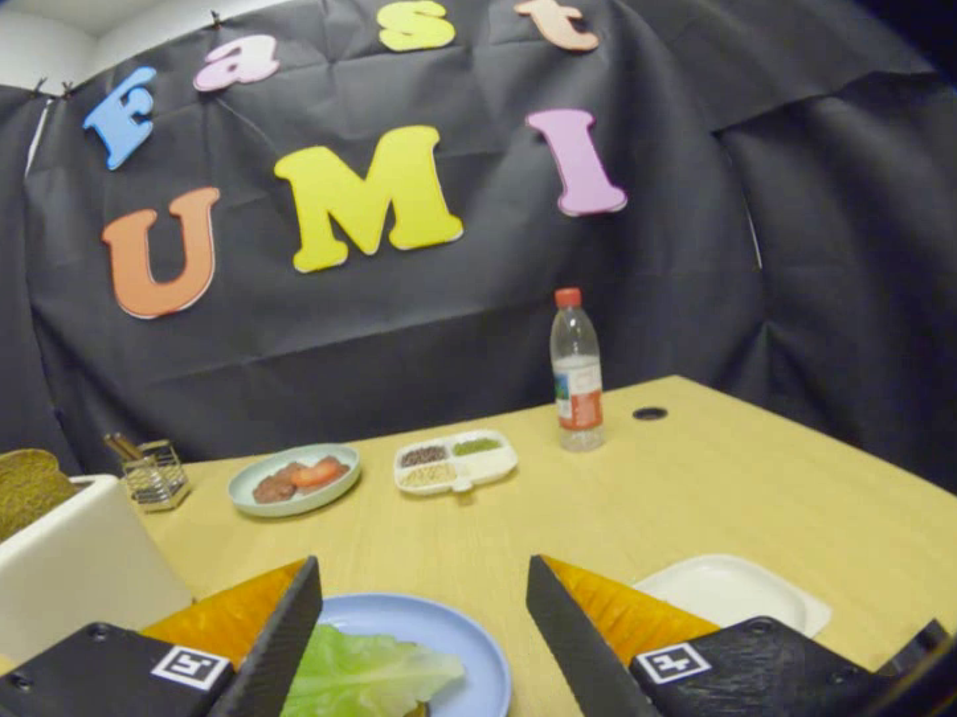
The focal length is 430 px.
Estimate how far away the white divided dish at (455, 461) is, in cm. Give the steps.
True size ≈ 16.7 cm
Edge pixels: (393, 478), (514, 451)
Size in pixels = √((514 − 393)² + (478 − 451)²) = 124 px
Distance from the camera = focal length × true size / size in pixels = 430 × 16.7 / 124 = 57.9 cm
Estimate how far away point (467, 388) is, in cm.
88.4
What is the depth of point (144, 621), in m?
0.213
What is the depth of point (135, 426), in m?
0.814
